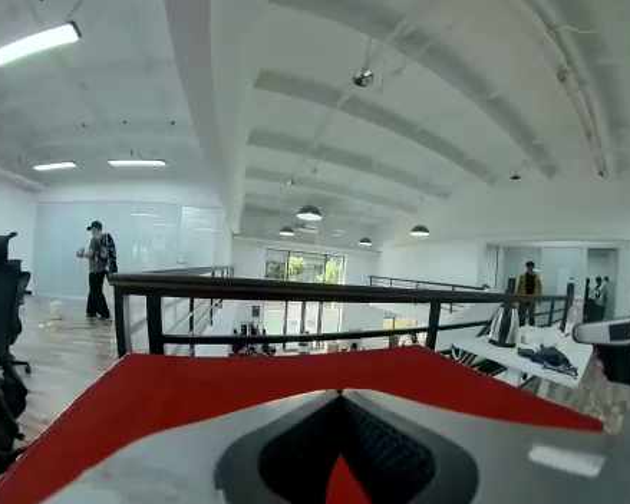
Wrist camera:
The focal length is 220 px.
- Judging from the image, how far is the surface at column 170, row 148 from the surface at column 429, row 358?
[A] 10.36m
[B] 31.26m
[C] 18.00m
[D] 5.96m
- D
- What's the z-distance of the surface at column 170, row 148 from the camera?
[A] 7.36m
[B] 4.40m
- B
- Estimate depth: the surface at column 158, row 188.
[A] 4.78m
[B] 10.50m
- A
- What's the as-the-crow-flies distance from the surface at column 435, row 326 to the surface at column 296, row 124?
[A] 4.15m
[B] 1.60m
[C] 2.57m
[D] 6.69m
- A
